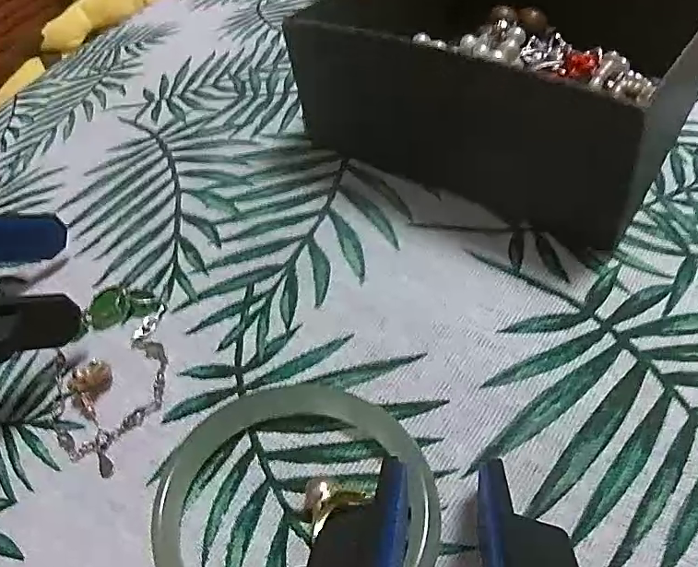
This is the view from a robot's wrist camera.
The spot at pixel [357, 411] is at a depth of 5.8in.
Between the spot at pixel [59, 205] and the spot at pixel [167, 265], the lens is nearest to the spot at pixel [167, 265].
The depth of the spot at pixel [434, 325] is 6.3in.
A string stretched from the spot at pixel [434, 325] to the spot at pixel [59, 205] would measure 7.3in.
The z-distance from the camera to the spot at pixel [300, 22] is 7.1in.
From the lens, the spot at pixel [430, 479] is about 5.1in away.
